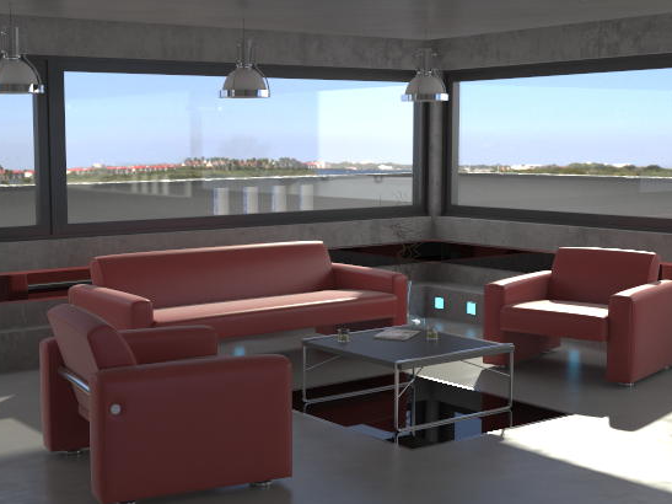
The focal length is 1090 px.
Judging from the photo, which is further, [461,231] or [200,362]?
[461,231]

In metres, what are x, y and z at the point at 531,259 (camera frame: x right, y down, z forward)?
(1.83, 0.08, 10.47)

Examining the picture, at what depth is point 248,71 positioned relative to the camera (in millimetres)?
7868

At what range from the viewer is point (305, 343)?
7.33 meters

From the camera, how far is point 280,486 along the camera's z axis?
559cm

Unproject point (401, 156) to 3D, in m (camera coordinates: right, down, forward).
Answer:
(0.66, -0.98, 11.31)

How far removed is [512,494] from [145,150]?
5.10 metres

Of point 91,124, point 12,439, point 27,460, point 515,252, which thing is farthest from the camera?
point 515,252

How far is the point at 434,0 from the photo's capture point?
7.02 meters

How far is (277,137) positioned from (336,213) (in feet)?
3.30

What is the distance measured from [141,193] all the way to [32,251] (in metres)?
1.19

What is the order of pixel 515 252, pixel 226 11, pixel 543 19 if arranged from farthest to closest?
pixel 515 252
pixel 543 19
pixel 226 11

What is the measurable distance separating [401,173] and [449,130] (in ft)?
2.19

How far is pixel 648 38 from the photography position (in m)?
9.35

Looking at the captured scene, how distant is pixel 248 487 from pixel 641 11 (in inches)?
177

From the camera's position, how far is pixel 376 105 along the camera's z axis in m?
11.0

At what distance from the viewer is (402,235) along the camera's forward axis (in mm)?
10137

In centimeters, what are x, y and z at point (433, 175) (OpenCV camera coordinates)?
(100, -79, 1141)

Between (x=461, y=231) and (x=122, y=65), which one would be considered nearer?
(x=122, y=65)

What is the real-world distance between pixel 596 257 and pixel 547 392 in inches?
60.5

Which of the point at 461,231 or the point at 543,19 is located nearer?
the point at 543,19

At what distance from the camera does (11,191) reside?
341 inches

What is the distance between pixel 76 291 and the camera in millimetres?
8113
